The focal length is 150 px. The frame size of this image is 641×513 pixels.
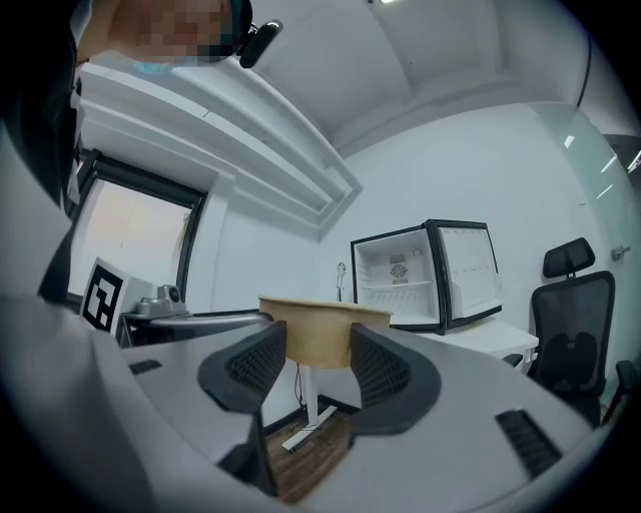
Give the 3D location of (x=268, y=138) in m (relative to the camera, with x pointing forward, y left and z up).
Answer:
(0.796, 0.331, 0.724)

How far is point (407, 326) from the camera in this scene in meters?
0.591

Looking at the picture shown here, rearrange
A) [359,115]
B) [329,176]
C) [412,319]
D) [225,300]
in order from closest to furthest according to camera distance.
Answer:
[412,319]
[225,300]
[329,176]
[359,115]

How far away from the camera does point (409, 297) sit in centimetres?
78.3

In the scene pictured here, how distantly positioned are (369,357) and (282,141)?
44.05 inches

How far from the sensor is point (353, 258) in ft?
2.719

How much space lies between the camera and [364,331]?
96mm

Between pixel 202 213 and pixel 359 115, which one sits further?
pixel 359 115

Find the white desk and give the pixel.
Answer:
[501,337]

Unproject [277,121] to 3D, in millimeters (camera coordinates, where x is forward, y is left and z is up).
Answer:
(1158, 418, 1266)

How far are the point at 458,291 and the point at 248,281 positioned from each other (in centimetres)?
108.6

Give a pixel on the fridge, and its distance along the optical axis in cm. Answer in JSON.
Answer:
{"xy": [422, 277], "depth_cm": 76.1}

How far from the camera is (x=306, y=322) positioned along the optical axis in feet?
0.356

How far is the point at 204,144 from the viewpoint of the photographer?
73.4 centimetres

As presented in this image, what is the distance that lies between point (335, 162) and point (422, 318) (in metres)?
1.151

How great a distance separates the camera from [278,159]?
42.66 inches

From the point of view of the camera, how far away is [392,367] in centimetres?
6.3

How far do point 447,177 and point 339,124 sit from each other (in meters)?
1.609

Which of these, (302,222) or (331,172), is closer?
(302,222)
